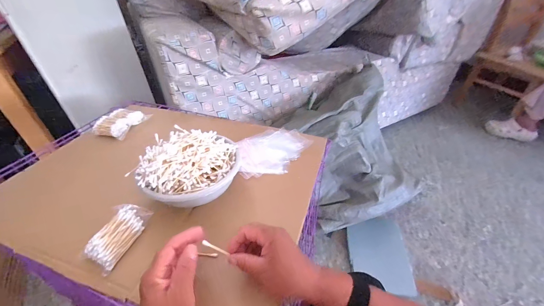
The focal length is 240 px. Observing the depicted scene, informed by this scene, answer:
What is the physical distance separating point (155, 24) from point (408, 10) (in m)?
1.073

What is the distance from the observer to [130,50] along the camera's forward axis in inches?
39.05

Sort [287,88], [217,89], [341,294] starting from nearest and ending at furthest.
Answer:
[341,294], [217,89], [287,88]

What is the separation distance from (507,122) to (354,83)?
1.468 m

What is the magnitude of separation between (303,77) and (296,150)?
603 millimetres

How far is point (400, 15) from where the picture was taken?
1141 mm

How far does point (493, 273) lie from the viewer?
3.145ft

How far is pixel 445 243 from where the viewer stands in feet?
3.453

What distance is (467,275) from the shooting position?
95.3 cm

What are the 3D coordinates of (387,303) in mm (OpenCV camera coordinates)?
(138, 181, 292)

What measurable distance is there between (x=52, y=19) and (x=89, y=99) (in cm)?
28.1

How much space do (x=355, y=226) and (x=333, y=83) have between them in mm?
679

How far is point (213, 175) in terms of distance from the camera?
45.1 cm

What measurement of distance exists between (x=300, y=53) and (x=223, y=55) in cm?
63.8

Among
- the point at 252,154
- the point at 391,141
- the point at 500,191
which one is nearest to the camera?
the point at 252,154

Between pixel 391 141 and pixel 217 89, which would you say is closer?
pixel 217 89

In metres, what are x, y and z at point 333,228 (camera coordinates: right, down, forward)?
(0.244, 0.298, 0.962)

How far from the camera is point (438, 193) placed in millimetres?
1299

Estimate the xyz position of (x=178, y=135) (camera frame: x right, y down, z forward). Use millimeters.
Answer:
(-175, -32, 457)

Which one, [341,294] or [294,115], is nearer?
[341,294]

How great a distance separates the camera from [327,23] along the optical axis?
3.858ft

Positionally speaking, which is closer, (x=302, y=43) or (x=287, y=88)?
(x=287, y=88)

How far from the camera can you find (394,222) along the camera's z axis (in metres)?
1.111
